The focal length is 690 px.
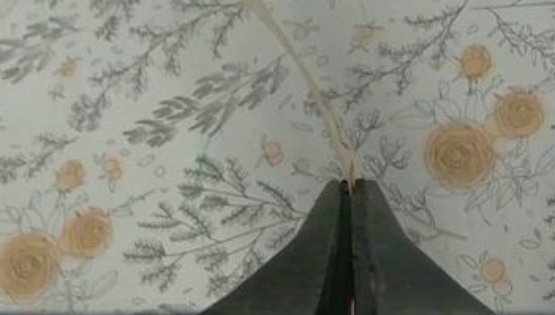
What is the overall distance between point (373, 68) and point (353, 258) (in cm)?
30.4

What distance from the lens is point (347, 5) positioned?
0.411 metres

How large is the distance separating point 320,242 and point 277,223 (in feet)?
0.948

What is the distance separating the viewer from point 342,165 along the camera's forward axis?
39.0cm

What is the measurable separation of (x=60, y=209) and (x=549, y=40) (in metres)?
0.305

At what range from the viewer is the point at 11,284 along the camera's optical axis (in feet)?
1.397

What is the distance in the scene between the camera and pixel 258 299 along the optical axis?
0.085m

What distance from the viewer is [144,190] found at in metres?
0.417

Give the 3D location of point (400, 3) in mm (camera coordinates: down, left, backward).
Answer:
(-92, -75, -402)

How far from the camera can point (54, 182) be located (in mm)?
434

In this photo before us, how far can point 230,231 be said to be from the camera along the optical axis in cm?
39.9

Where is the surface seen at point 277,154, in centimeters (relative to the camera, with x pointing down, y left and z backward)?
(-0.2, -0.1, -40.2)

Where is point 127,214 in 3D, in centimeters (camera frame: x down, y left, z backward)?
(3.3, 8.6, -41.7)

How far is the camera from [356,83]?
399 mm

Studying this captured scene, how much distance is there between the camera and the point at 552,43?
1.229ft

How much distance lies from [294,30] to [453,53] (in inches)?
3.81

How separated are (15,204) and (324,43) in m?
0.212

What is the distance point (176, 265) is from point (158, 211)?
33 millimetres
